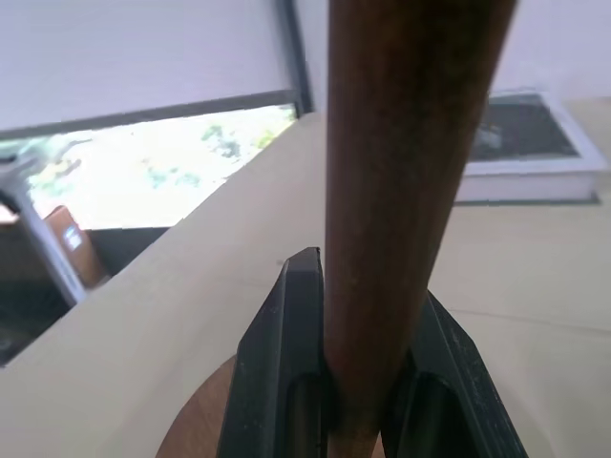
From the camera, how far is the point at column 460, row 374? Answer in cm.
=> About 5.9 centimetres from the camera.
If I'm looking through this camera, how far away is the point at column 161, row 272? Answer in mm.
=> Looks like 361 millimetres.
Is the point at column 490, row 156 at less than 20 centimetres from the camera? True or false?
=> False
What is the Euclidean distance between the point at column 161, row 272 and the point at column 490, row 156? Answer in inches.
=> My estimate is 13.3 inches.
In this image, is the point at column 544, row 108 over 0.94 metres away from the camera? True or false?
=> False
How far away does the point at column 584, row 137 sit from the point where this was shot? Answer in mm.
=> Roughly 354 millimetres.
